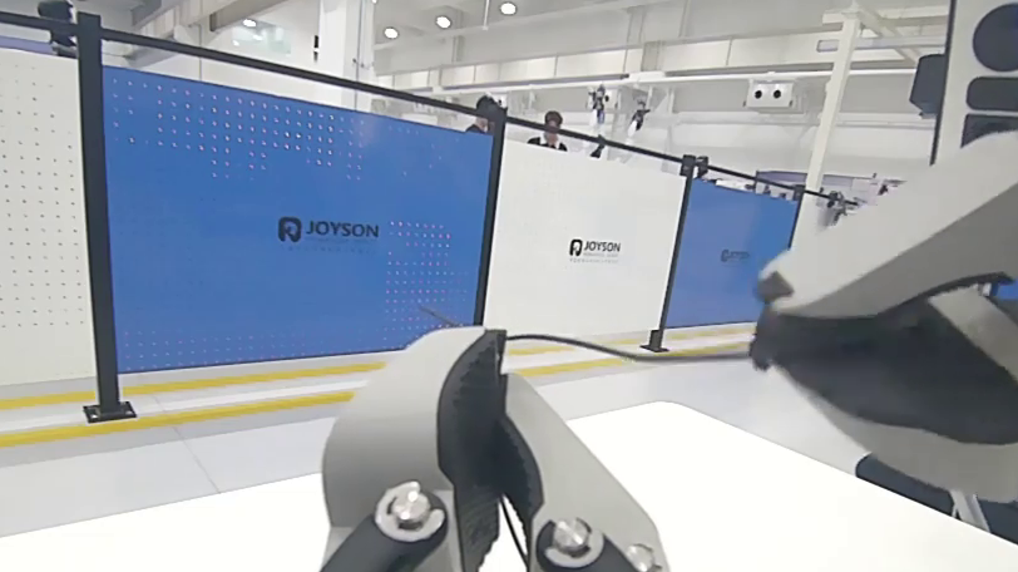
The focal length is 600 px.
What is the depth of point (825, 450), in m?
2.39
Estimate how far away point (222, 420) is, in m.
2.00
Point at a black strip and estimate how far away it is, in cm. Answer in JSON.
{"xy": [89, 29], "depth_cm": 142.5}
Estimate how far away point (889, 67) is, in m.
4.69
